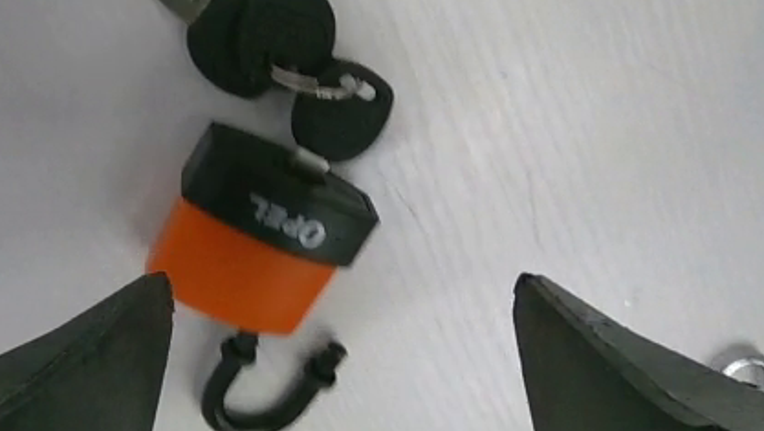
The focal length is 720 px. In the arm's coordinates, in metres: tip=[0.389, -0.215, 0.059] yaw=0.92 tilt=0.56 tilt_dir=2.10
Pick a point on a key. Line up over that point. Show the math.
Key: pixel (336, 131)
Going straight down, the gripper lands at: (321, 247)
Error right in the image ≈ 0.006 m
Error up in the image ≈ 0.026 m
Image right, in the arm's axes = (cos(yaw), sin(yaw)) = (cos(0.92), sin(0.92)) = (0.606, 0.796)
Image up, in the arm's axes = (-sin(yaw), cos(yaw)) = (-0.796, 0.606)
Move = error right × image right + error up × image up = 0.006 × (0.606, 0.796) + 0.026 × (-0.796, 0.606) = (-0.017, 0.021) m
Target = tip + move = (0.389, -0.215) + (-0.017, 0.021) = (0.372, -0.194) m
Length of the move = √((-0.017)² + 0.021²) = 0.027 m
Already lined up (within 0.02 m)? 0.027 ≥ 0.02, so no
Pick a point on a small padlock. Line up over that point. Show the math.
Small padlock: pixel (259, 233)
Going straight down, the gripper lands at: (321, 247)
Error right in the image ≈ -0.015 m
Error up in the image ≈ 0.005 m
Image right, in the arm's axes = (cos(yaw), sin(yaw)) = (cos(0.92), sin(0.92)) = (0.606, 0.796)
Image up, in the arm's axes = (-sin(yaw), cos(yaw)) = (-0.796, 0.606)
Move = error right × image right + error up × image up = -0.015 × (0.606, 0.796) + 0.005 × (-0.796, 0.606) = (-0.013, -0.009) m
Target = tip + move = (0.389, -0.215) + (-0.013, -0.009) = (0.376, -0.224) m
Length of the move = √((-0.013)² + (-0.009)²) = 0.016 m
Already lined up (within 0.02 m)? 0.016 < 0.02, so yes
